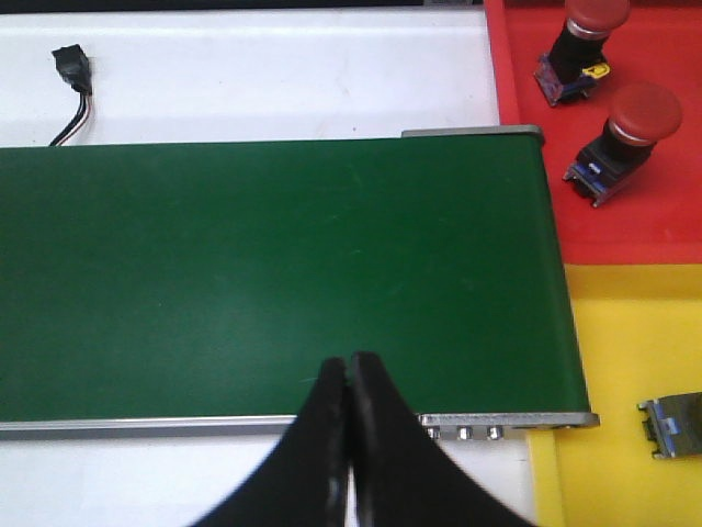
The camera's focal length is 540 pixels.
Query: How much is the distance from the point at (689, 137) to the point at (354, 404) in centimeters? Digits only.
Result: 38.9
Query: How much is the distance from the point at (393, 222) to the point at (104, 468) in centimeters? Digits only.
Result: 20.8
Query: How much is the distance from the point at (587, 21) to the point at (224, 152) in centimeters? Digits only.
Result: 23.0
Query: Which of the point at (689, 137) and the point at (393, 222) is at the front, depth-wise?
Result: point at (393, 222)
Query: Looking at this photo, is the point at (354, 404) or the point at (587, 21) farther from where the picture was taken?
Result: point at (587, 21)
